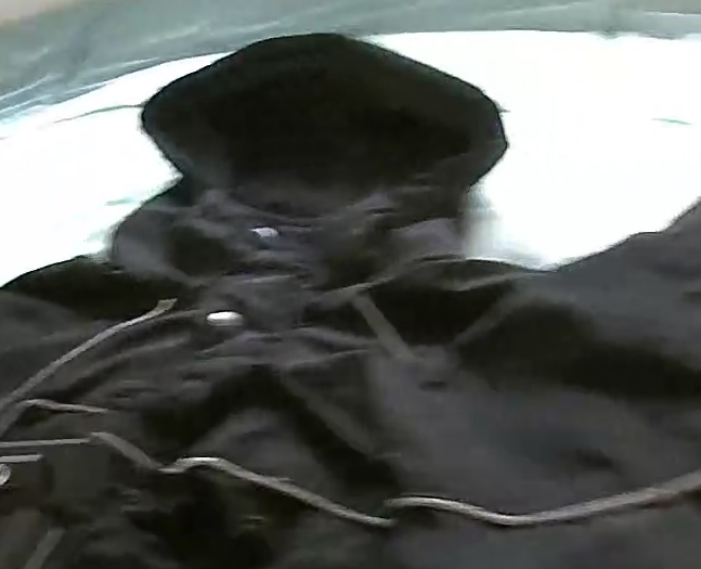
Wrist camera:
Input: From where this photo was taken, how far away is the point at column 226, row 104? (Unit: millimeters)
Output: 468 millimeters.
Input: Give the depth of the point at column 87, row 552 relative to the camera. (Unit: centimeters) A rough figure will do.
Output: 23 centimeters.
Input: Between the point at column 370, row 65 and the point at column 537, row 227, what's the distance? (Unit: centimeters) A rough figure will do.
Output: 15 centimeters.
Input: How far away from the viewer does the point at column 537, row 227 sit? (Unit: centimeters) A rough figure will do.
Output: 41 centimeters.
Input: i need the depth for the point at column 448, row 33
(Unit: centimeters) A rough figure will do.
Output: 72 centimeters.
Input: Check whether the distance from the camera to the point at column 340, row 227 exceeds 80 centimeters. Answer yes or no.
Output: No.
